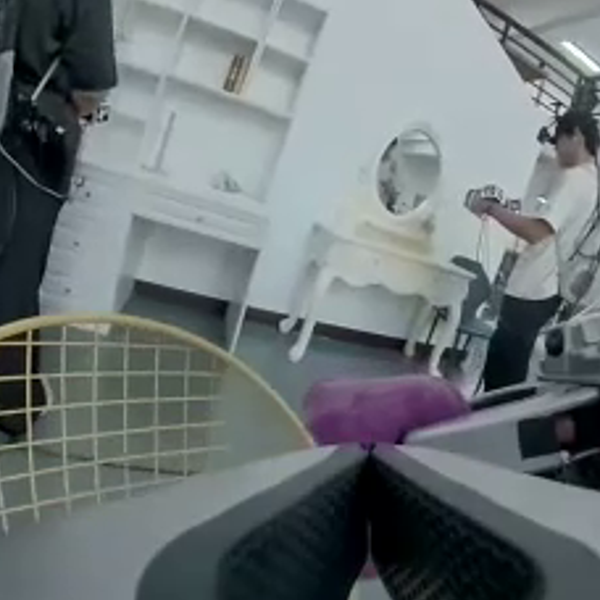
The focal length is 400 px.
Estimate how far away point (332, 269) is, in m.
2.104
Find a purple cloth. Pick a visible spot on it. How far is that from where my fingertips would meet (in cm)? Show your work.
Where the fingertips would meet: pixel (388, 427), depth ≈ 11.0 cm
Purple cloth: pixel (346, 409), depth ≈ 20.0 cm
Ahead = object depth - fingertip depth = 20.0 - 11.0 = 9.0 cm
Right of the fingertips ≈ -1.6 cm
Down from the fingertips ≈ 3.3 cm
Total distance = sqrt(ahead^2 + right^2 + down^2) = sqrt(9.0^2 + (-1.6)^2 + 3.3^2) = 9.7 cm
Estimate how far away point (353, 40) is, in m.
2.159
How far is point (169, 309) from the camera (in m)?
2.133
